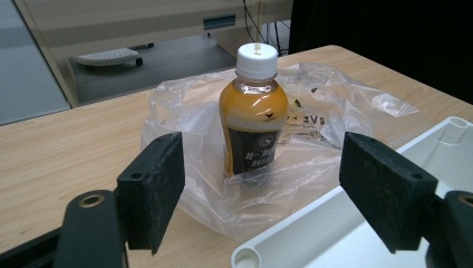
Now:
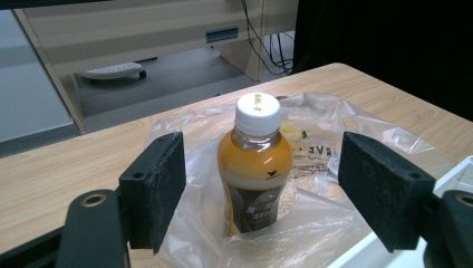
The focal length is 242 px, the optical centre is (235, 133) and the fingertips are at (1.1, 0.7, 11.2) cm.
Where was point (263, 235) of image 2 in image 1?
[261, 173]
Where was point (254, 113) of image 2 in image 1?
[255, 56]
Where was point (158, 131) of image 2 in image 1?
[162, 91]
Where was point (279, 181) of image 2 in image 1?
[276, 125]
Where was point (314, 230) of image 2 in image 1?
[306, 168]
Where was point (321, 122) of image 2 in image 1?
[316, 93]
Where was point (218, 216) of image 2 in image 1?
[218, 166]
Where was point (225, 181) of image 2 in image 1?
[226, 126]
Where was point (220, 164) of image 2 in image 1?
[221, 111]
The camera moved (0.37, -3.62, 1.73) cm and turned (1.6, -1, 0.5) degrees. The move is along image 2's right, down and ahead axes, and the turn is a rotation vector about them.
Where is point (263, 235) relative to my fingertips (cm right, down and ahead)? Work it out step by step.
In image 1: (261, 173)
Lens distortion: small
Without the rotation = (261, 173) rotated by (-1.6, 1, -0.5) degrees = (266, 180)
Disparity in y = 180 − 235 = -55 px
Pixels from centre = 180 − 133 = 47 px
Depth = (focal length × move down − pixels from centre × move ahead) / disparity = (242 × (-3.62) − 47 × 1.73) / (-55) = (-876.04 − 81.31) / (-55) = -957.35 / (-55) = 17.4 cm
Right of the camera = (x − centre x) × depth / focal length = (263 − 235) × 17.4 / 242 = 2.0 cm
Down from the camera = (y − centre y) × depth / focal length = (235 − 133) × 17.4 / 242 = 7.3 cm
Offset = (right, down, depth) − fingertips = (2.0, 7.3, 17.4) − (1.1, 0.7, 11.2) = (0.9, 6.6, 6.2) cm
Between the fingers? no
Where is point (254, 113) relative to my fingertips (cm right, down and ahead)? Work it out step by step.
In image 1: (255, 56)
Lens distortion: small
Without the rotation = (255, 56) rotated by (-1.6, 1, -0.5) degrees = (258, 63)
Disparity in y = 63 − 113 = -50 px
Pixels from centre = 63 − 133 = -70 px
Depth = (focal length × move down − pixels from centre × move ahead) / disparity = (242 × (-3.62) − (-70) × 1.73) / (-50) = (-876.04 − (-121.1)) / (-50) = -754.94 / (-50) = 15.1 cm
Right of the camera = (x − centre x) × depth / focal length = (254 − 235) × 15.1 / 242 = 1.2 cm
Down from the camera = (y − centre y) × depth / focal length = (113 − 133) × 15.1 / 242 = -1.2 cm
Offset = (right, down, depth) − fingertips = (1.2, -1.2, 15.1) − (1.1, 0.7, 11.2) = (0.1, -1.9, 3.9) cm
Between the fingers? no
